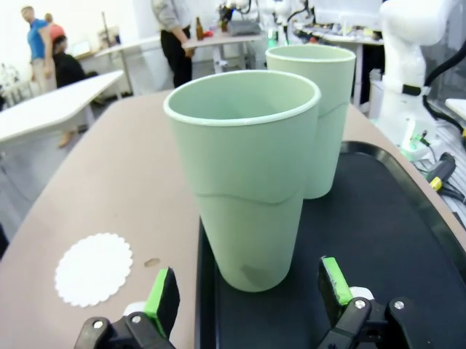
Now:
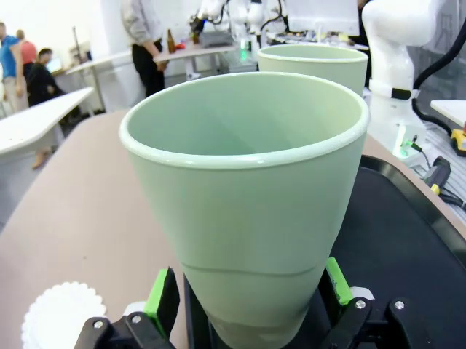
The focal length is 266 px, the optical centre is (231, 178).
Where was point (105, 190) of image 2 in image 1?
[136, 162]
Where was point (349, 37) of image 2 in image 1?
[374, 32]
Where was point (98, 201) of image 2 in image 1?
[130, 171]
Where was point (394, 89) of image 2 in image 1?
[404, 85]
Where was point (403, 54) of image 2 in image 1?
[415, 53]
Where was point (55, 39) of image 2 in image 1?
[83, 24]
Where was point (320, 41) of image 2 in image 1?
[345, 34]
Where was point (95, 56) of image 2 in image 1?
[124, 40]
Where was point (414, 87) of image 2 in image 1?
[425, 84]
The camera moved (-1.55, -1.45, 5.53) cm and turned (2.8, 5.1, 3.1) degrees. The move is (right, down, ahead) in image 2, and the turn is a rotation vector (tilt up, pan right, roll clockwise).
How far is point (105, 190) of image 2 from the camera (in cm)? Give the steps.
Match in image 1: (136, 162)
Lens distortion: too large to triangulate
Depth by eye ≈ 34.3 cm
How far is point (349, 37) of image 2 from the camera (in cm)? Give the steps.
Match in image 1: (374, 32)
Lens distortion: too large to triangulate
Depth by eye ≈ 174.8 cm
